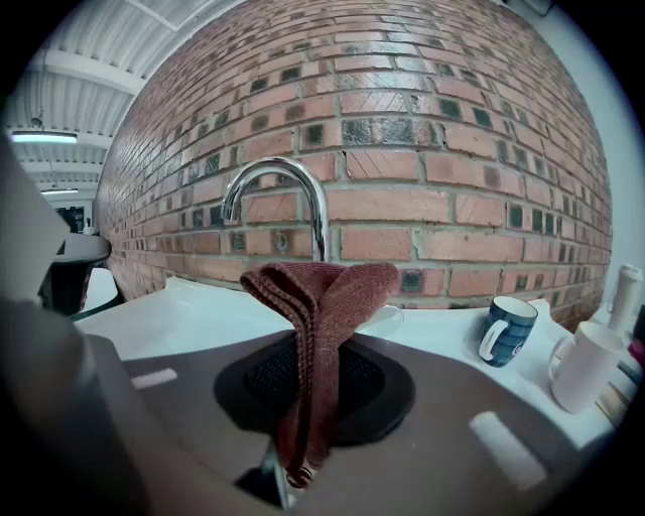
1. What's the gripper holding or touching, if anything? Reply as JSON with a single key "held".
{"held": "dark red cloth"}
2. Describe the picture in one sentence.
A wrist camera view of a sink area against a brick wall, with a curved metal tap, a piece of fabric in front of it and mugs off to the right.
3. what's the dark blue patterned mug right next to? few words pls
a plain pale mug
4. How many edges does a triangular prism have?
A triangular prism has nine edges.
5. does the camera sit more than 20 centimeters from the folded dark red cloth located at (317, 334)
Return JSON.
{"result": false}
